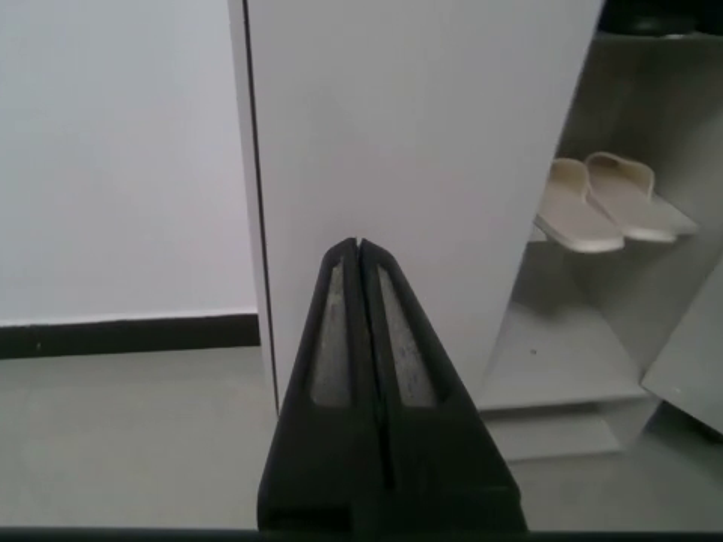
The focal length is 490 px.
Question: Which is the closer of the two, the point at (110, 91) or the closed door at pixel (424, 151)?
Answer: The closed door at pixel (424, 151)

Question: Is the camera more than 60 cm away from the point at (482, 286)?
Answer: No

